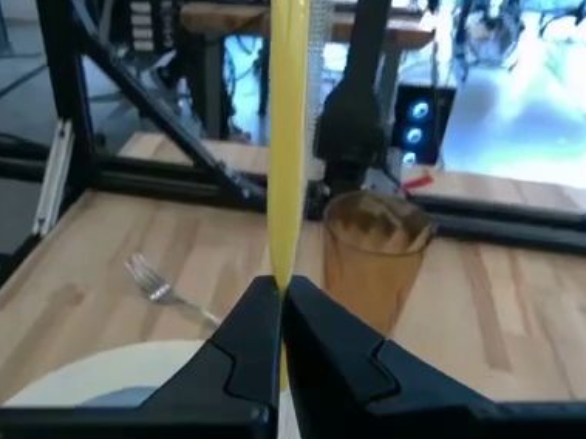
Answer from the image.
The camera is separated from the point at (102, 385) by 44.1 cm.
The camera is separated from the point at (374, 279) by 40.0 cm.
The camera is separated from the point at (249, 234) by 63.9 cm.
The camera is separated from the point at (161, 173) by 71.1 cm.
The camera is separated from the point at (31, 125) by 252.6 cm.
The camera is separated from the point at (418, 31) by 148.0 cm.
